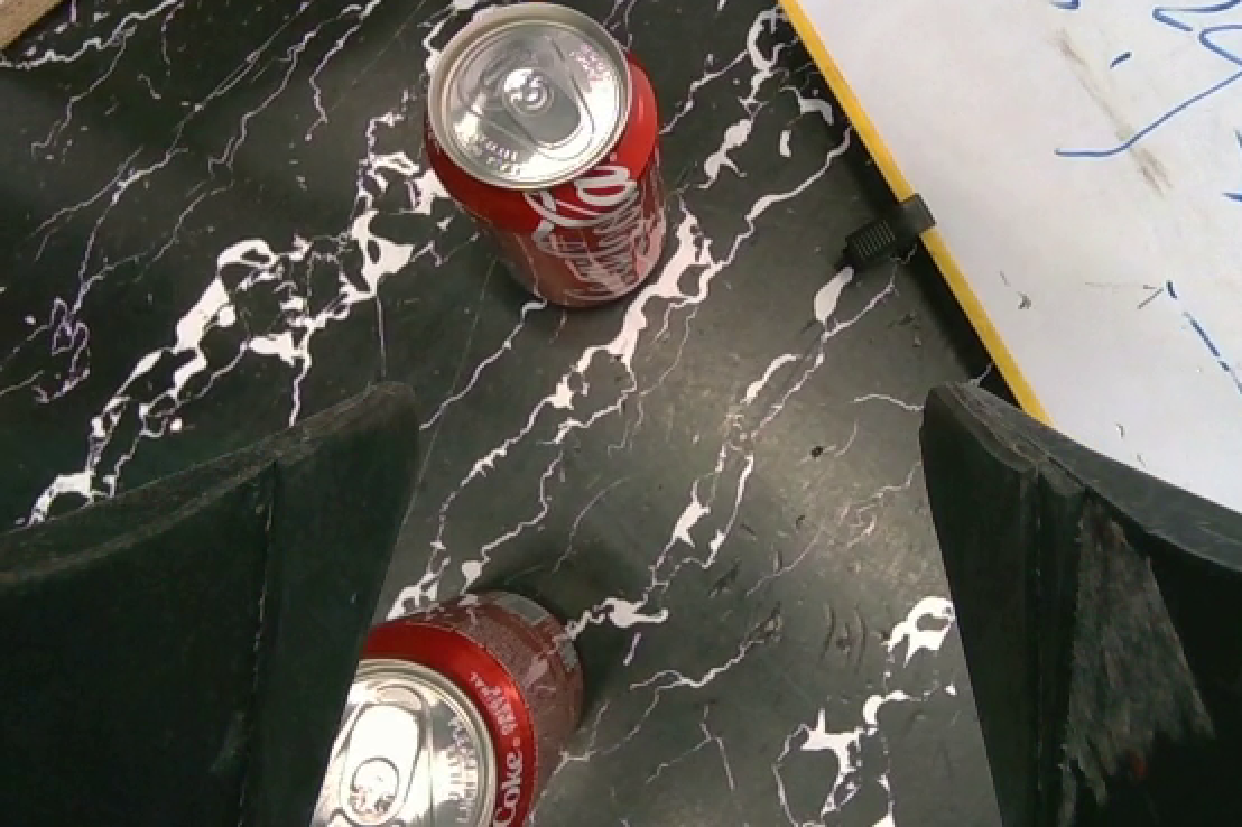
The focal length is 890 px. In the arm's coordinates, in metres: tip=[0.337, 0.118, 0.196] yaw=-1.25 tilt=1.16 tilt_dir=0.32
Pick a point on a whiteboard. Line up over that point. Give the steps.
Whiteboard: at (1113, 5)
Spot straight below the gripper: (684, 482)
Gap right in the image ≈ 0.140 m
Gap up in the image ≈ 0.144 m
Image right, in the arm's axes = (cos(yaw), sin(yaw)) = (cos(-1.25), sin(-1.25)) = (0.315, -0.949)
Image up, in the arm's axes = (-sin(yaw), cos(yaw)) = (0.949, 0.315)
Move = gap right × image right + gap up × image up = 0.140 × (0.315, -0.949) + 0.144 × (0.949, 0.315) = (0.181, -0.088) m
New position = tip + move = (0.337, 0.118) + (0.181, -0.088) = (0.518, 0.030) m
Length of the move = √(0.181² + (-0.088)²) = 0.201 m
Lined up before the move (within 0.02 m)? 0.201 ≥ 0.02, so no
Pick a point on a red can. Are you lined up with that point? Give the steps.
Red can: at (541, 128)
Spot straight below the gripper: (684, 482)
Gap right in the image ≈ -0.036 m
Gap up in the image ≈ 0.082 m
Image right, in the arm's axes = (cos(yaw), sin(yaw)) = (cos(-1.25), sin(-1.25)) = (0.315, -0.949)
Image up, in the arm's axes = (-sin(yaw), cos(yaw)) = (0.949, 0.315)
Move = gap right × image right + gap up × image up = -0.036 × (0.315, -0.949) + 0.082 × (0.949, 0.315) = (0.066, 0.060) m
New position = tip + move = (0.337, 0.118) + (0.066, 0.060) = (0.403, 0.178) m
Length of the move = √(0.066² + 0.060²) = 0.089 m
Lined up (within 0.02 m)? 0.089 ≥ 0.02, so no
